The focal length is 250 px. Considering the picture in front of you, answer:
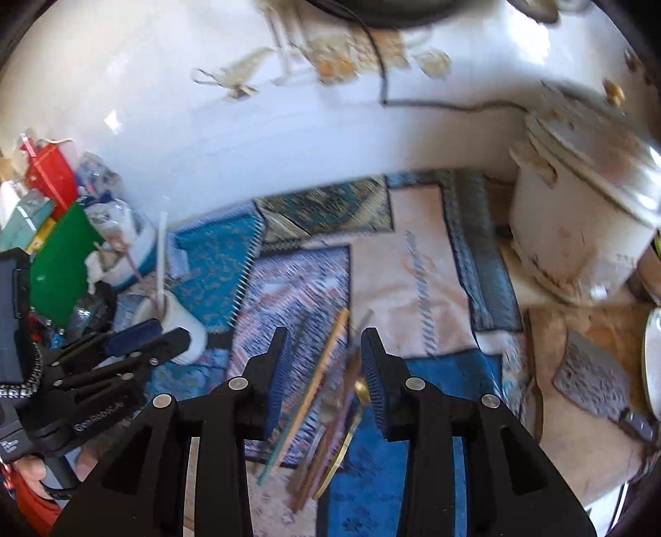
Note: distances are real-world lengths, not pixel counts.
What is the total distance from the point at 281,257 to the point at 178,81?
355mm

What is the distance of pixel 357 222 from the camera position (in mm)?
440

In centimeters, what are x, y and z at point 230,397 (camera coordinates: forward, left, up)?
(6.9, 2.9, -3.9)

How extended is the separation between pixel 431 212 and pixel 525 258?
17.6 centimetres

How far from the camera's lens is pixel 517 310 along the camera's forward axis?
10.78 inches

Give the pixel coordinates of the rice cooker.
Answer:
(578,215)

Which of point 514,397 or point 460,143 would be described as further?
point 460,143

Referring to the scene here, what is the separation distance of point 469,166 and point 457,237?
12.9cm

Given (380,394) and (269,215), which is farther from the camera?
(269,215)

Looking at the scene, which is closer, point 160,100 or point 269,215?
point 160,100

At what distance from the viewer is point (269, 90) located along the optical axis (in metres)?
0.29

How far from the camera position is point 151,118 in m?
0.31

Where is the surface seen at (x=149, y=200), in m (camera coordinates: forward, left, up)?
(0.466, 0.396, 0.166)

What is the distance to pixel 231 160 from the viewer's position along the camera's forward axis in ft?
1.29

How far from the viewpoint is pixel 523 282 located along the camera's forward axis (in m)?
0.29

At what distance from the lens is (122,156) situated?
36.5 centimetres

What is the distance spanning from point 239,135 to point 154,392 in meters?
0.45

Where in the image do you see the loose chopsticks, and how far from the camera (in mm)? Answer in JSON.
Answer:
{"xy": [316, 381], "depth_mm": 286}

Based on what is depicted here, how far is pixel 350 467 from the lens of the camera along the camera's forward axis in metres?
0.22
